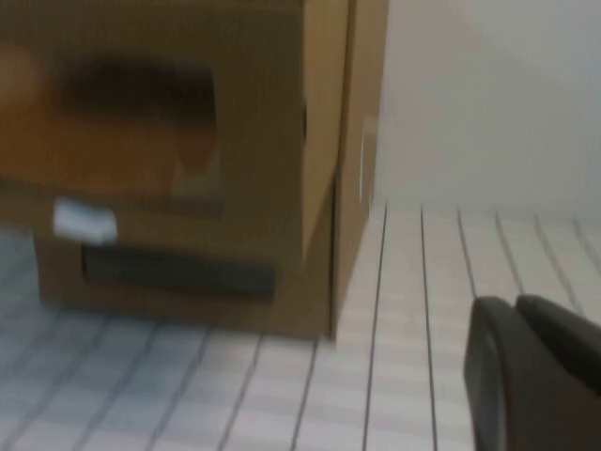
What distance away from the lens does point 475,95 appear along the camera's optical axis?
0.706 m

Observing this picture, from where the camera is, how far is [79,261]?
526mm

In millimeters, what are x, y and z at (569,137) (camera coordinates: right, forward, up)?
(338, 701, 116)

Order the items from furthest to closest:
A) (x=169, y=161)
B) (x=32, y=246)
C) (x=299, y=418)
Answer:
(x=32, y=246)
(x=299, y=418)
(x=169, y=161)

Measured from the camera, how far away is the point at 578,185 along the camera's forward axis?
724 mm

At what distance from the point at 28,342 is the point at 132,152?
0.263 meters

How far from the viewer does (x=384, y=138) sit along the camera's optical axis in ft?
2.468

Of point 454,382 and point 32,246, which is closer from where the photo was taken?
point 454,382

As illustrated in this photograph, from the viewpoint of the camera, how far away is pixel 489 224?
0.746m

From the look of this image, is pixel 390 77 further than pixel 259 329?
Yes

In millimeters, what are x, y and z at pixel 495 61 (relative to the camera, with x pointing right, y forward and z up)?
(241, 684, 204)

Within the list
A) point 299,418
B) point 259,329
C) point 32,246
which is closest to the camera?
point 299,418

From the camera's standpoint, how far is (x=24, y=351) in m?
0.487

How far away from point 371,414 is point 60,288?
314 mm

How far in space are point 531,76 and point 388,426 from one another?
18.71 inches

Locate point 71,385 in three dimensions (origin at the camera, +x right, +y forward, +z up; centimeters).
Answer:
(-17.3, 44.7, -12.0)

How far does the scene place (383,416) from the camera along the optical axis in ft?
1.366

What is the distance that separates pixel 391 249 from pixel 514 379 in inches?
23.49

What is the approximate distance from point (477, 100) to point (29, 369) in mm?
575

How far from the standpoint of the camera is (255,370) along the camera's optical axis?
464 millimetres

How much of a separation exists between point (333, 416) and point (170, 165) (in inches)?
8.66

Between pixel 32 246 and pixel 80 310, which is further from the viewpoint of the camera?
pixel 32 246

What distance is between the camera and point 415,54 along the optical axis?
699 millimetres
